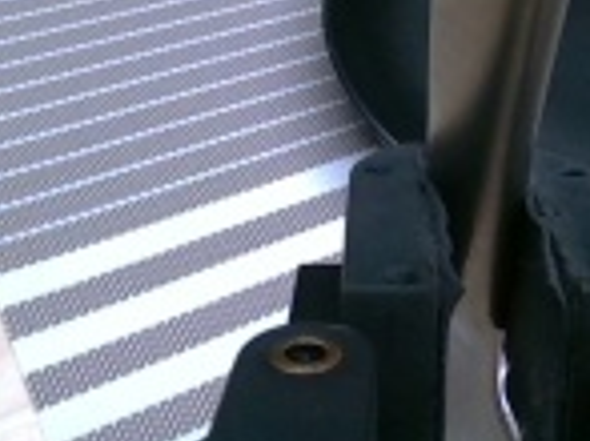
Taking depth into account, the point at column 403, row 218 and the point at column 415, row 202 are 4 millimetres apart.
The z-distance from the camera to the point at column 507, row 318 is 99 millimetres.
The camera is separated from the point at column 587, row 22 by 337 millimetres.
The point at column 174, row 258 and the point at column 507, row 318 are 176 millimetres apart.
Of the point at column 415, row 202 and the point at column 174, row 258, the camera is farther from the point at column 174, row 258.
